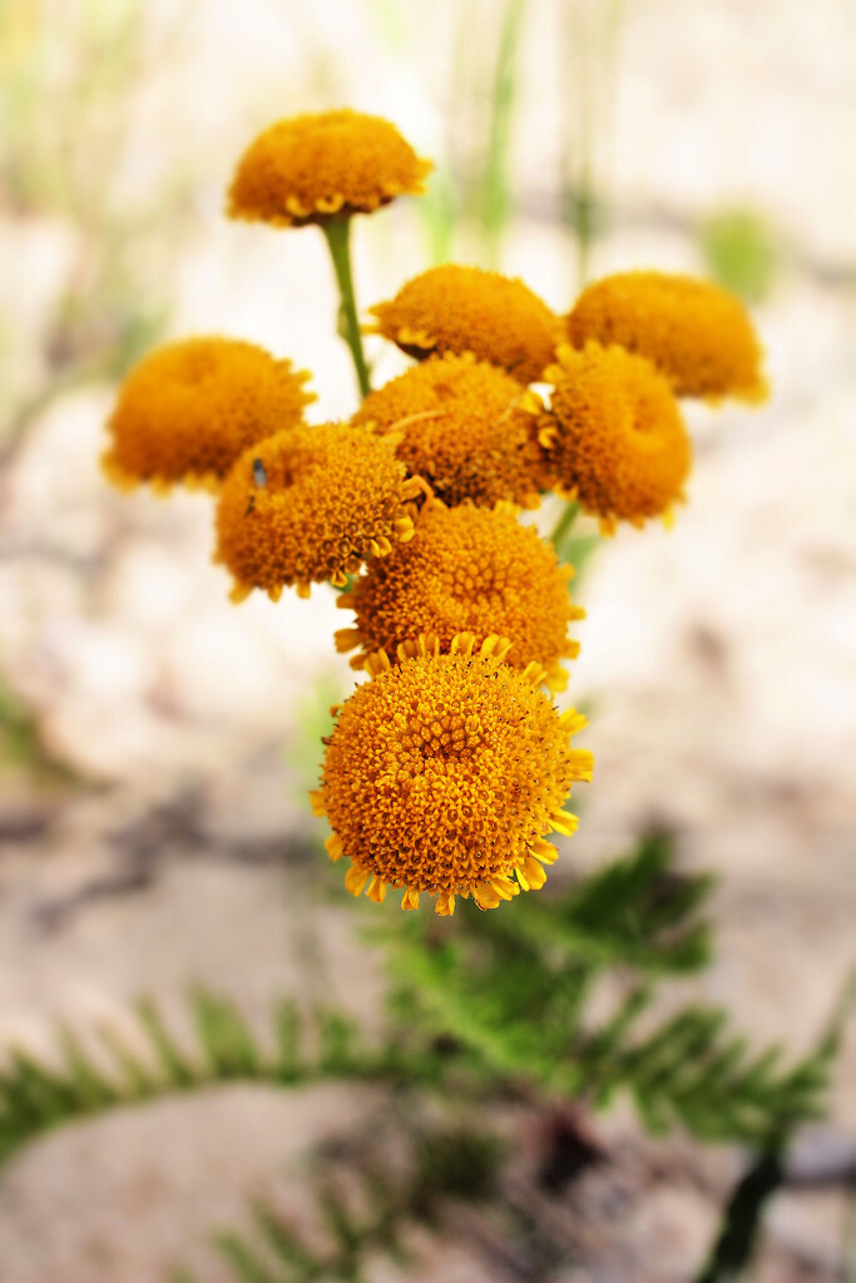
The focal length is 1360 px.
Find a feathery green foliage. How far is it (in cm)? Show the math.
Pixel: (552, 994)
Edges: (402, 924), (821, 1089)
Size in the image = √((821 - 402)² + (1089 - 924)²) = 450 px
True size ≈ 3.6 cm
Distance from the camera = focal length × true size / size in the image = 1360 × 3.6 / 450 = 10.9 cm
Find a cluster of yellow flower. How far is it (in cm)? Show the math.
Pixel: (438, 509)
Edges: (386, 123), (450, 912)
Size in the image = √((450 - 386)² + (912 - 123)²) = 792 px
True size ≈ 3.7 cm
Distance from the camera = focal length × true size / size in the image = 1360 × 3.7 / 792 = 6.4 cm
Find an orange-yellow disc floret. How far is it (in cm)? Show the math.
Pixel: (449, 777)
Edges: (357, 895), (537, 665)
Size in the image = √((537 - 357)² + (895 - 665)²) = 292 px
True size ≈ 1.2 cm
Distance from the camera = focal length × true size / size in the image = 1360 × 1.2 / 292 = 5.6 cm
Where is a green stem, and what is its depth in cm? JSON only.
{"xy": [346, 297], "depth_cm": 7.4}
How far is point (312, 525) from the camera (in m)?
0.06
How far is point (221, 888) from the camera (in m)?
0.15
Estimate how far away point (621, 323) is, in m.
0.07
